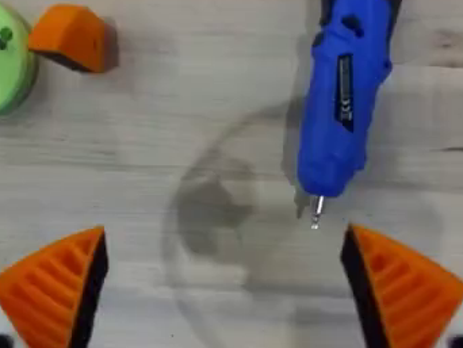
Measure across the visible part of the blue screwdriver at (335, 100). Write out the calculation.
True size: about 4.5 cm
Edge pixels: (307, 96), (374, 106)
Size in the image = sqrt((374 - 307)^2 + (106 - 96)^2) = 68 px
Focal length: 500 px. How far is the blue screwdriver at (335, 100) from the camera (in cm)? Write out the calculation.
Depth = focal length * true size / size in the image = 500 * 4.5 / 68 = 33.1 cm
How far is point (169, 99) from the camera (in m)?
0.378
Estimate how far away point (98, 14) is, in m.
0.373
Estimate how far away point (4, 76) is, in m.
0.363
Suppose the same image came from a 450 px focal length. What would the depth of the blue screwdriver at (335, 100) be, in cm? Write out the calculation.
Depth = focal length * true size / size in the image = 450 * 4.5 / 68 = 29.8 cm
